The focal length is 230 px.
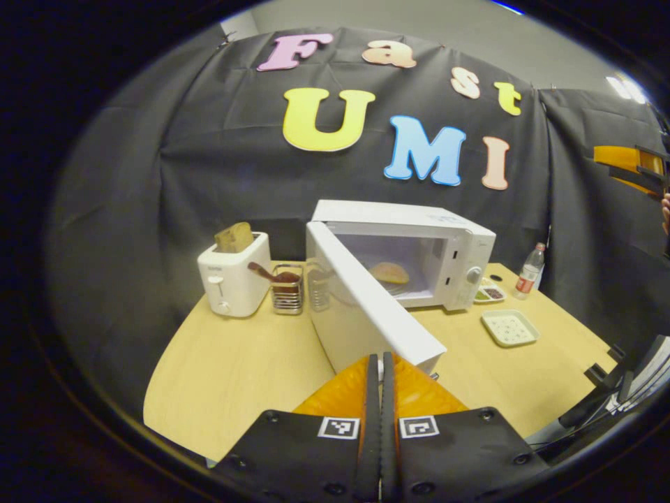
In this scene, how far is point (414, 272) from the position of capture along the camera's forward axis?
660 mm

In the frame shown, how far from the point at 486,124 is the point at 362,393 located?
1234 millimetres

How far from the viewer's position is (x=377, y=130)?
0.728 meters

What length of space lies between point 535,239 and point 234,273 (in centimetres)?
138.5

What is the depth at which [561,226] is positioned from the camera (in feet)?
2.143

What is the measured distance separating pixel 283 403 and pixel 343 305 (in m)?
0.264

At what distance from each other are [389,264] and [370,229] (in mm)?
228

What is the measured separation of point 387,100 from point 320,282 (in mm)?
857

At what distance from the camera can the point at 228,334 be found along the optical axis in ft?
1.492

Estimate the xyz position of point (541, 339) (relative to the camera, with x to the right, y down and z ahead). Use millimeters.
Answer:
(560, 288, 374)

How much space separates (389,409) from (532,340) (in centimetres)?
60.6

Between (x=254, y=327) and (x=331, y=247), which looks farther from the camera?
(x=254, y=327)

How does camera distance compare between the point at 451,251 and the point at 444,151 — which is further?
the point at 444,151

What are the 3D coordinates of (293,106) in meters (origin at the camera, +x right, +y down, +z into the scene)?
(-0.190, -0.608, 0.663)

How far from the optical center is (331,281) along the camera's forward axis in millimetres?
258

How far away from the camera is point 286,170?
0.739 m

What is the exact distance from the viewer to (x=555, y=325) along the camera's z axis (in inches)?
15.97

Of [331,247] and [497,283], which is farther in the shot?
[497,283]

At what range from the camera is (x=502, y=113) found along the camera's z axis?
705mm

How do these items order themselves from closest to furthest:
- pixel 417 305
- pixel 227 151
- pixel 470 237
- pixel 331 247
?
pixel 331 247, pixel 470 237, pixel 417 305, pixel 227 151

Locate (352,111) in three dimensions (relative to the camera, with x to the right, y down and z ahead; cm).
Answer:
(3.3, -60.3, 69.3)

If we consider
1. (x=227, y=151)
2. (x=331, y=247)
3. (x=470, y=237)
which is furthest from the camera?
(x=227, y=151)

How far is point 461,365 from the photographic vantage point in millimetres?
366
